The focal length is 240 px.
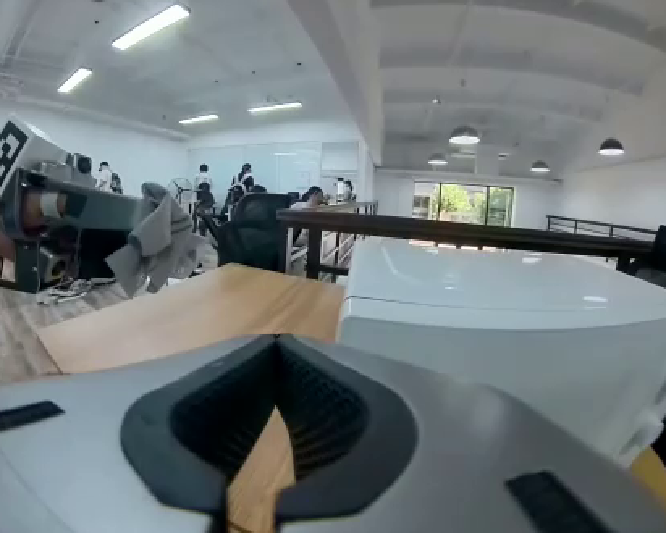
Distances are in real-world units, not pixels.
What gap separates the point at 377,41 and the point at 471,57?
1.745 m

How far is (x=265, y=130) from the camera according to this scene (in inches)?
203.72

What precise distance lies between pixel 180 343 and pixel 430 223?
36.11 inches

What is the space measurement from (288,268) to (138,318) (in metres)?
0.722

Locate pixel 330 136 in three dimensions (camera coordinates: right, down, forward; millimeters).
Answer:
(34, -3111, 5360)

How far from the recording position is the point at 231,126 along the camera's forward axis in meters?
5.064

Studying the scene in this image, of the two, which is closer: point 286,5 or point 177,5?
point 177,5

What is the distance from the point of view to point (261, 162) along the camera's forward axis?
5339 mm

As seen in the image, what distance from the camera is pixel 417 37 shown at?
286.9 centimetres

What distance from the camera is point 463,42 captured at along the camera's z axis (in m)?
2.807

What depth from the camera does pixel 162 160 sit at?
16.360 ft

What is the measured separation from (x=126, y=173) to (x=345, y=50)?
5899 millimetres

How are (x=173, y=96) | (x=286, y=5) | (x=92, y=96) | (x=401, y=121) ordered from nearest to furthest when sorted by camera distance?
(x=286, y=5) → (x=92, y=96) → (x=173, y=96) → (x=401, y=121)

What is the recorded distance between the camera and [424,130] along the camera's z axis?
20.233 ft

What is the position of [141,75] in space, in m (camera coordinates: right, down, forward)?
(-3.956, -3.976, 3.087)

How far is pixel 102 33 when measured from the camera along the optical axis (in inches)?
61.96

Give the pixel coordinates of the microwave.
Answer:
(526,306)

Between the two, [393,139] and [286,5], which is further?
[393,139]
